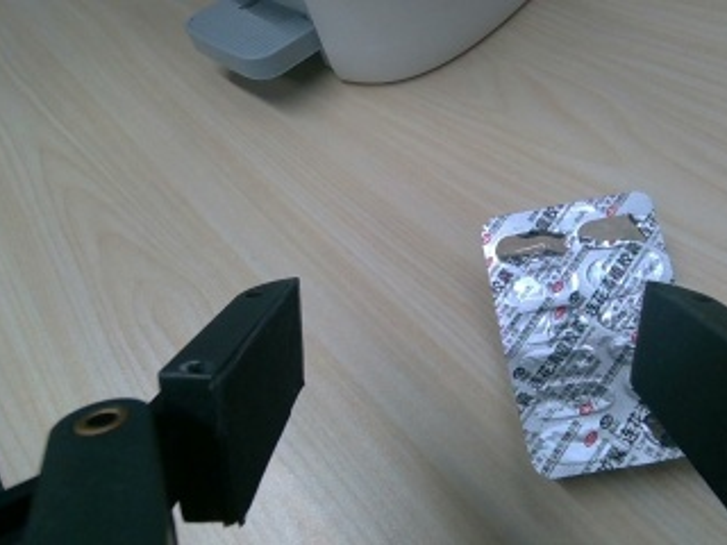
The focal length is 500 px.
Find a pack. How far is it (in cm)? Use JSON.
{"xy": [582, 341], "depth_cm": 15.2}
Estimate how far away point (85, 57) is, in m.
0.299
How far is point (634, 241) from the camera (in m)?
0.159
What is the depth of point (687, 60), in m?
0.220
